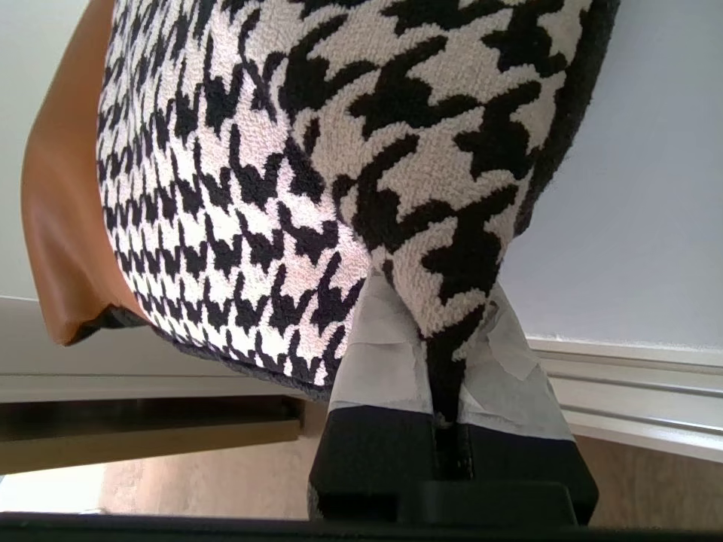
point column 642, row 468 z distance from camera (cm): 59.2
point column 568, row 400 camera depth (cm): 58.5
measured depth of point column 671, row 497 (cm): 56.9
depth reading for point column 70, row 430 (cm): 69.6
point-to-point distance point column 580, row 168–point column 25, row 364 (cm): 70.3
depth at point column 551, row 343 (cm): 60.8
